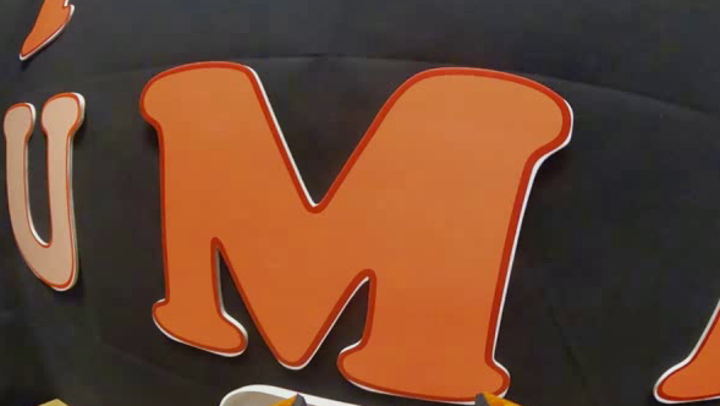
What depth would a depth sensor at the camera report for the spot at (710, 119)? About 20.5 centimeters from the camera.
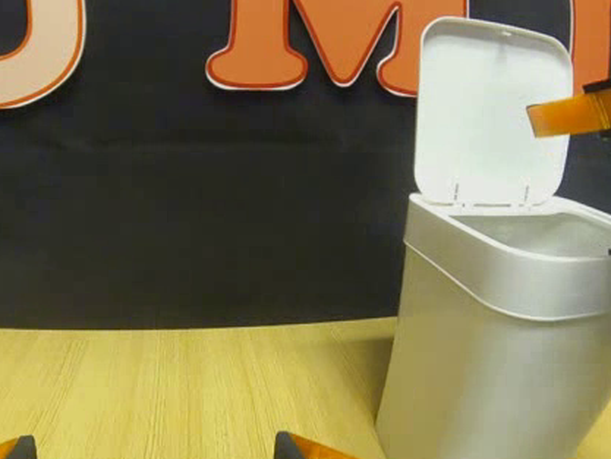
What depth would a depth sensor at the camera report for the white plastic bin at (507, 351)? About 30.6 centimeters from the camera.
